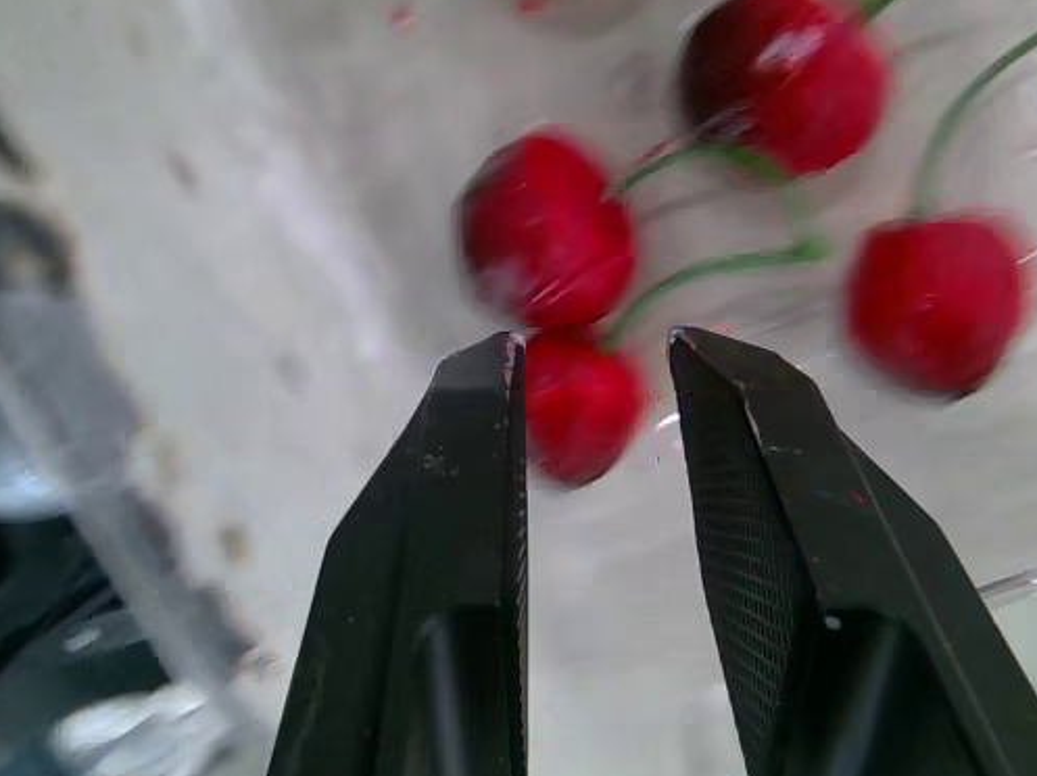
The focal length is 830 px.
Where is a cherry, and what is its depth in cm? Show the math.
Position in the image: (579, 407)
Edge pixels: (586, 336), (586, 482)
Size in the image = 482 − 336 = 146 px
True size ≈ 2.5 cm
Distance = focal length × true size ÷ size in the image = 830 × 2.5 ÷ 146 = 14.2 cm
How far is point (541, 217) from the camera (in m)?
0.124
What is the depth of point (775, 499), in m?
0.066
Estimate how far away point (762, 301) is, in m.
0.143
